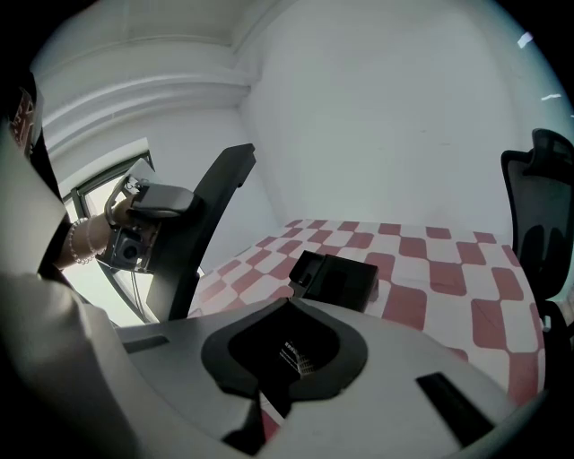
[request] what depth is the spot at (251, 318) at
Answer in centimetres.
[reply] 7 cm
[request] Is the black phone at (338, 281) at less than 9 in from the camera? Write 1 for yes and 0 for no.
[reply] 1
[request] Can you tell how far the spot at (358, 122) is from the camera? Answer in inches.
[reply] 27 in
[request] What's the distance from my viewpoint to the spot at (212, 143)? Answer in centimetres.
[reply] 116 cm
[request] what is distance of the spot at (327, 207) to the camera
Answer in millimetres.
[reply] 1169 mm
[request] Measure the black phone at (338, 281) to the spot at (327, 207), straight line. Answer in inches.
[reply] 43 in
